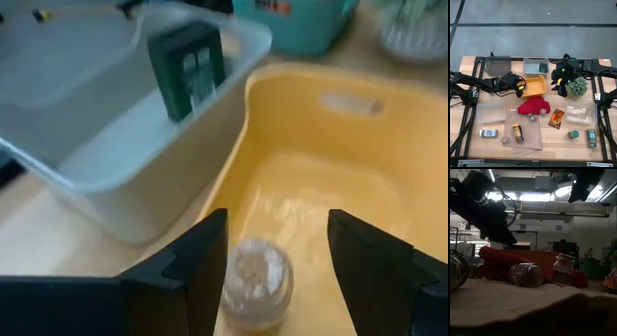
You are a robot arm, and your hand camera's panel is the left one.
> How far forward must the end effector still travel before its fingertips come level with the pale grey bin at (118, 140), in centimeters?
18.2 centimeters.
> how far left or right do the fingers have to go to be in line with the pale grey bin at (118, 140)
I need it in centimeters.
Left: 12.8 centimeters.
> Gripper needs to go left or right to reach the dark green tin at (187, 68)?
Left.
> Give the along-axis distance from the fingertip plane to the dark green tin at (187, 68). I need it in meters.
0.171 meters.
